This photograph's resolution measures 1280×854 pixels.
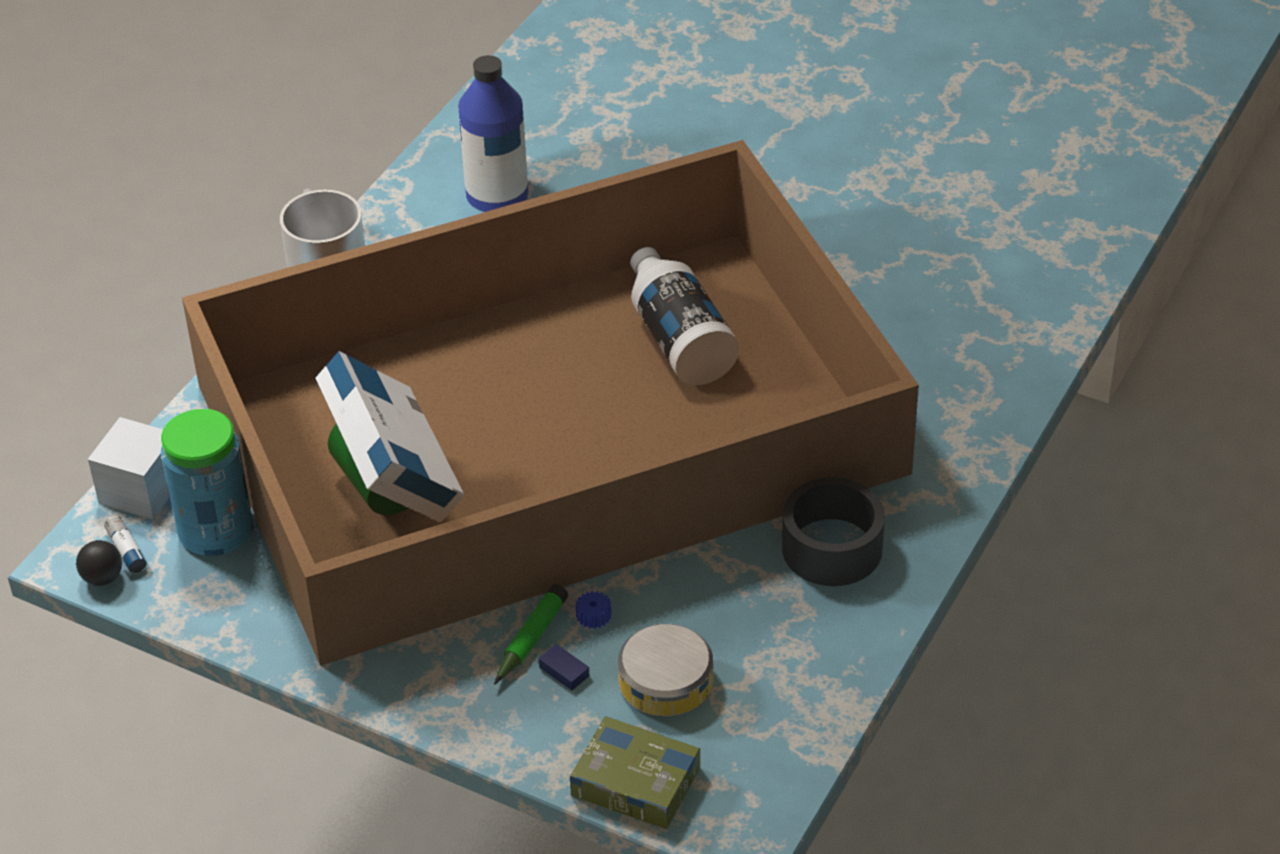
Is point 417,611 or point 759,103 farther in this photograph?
point 759,103

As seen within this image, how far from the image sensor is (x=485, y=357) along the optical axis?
267.4 cm

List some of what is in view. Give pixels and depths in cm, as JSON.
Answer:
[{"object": "jar", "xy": [206, 482], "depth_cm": 241.5}, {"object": "battery", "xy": [125, 544], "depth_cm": 248.0}]

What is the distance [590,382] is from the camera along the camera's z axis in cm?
264.4

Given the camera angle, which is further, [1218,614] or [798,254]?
[1218,614]

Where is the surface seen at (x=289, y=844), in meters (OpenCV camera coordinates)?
(-0.408, 0.486, 3.070)

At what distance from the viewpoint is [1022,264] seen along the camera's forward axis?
108.74 inches

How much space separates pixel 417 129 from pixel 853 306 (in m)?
1.602

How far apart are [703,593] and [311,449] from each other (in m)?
0.427

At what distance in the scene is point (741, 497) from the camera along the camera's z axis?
2.470 metres

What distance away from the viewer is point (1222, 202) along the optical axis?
12.592ft

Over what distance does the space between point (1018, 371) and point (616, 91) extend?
62.0 centimetres

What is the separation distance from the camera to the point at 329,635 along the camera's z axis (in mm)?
2371

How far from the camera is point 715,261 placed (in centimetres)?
277.1

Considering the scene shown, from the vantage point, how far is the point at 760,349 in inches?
105.26

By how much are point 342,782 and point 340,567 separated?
2.864ft

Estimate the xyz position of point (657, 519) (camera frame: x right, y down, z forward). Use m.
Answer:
(0.016, 0.086, 2.444)
